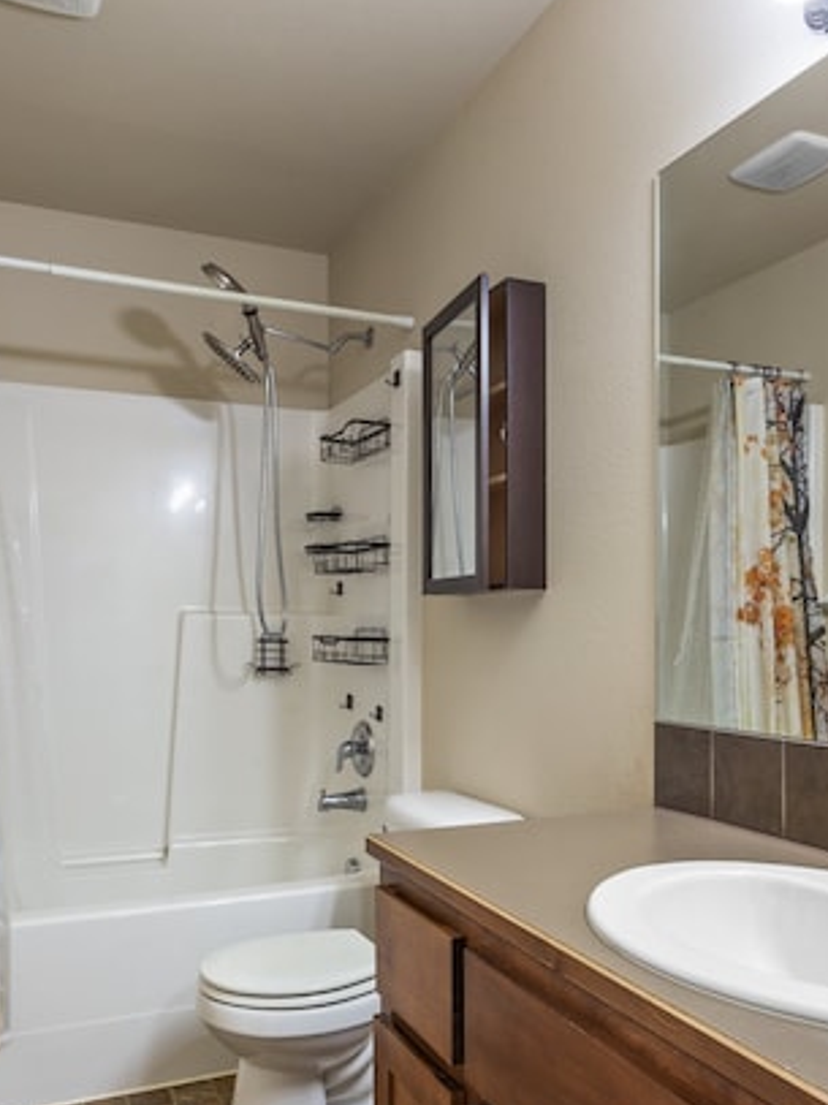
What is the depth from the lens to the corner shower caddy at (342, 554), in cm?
298.0
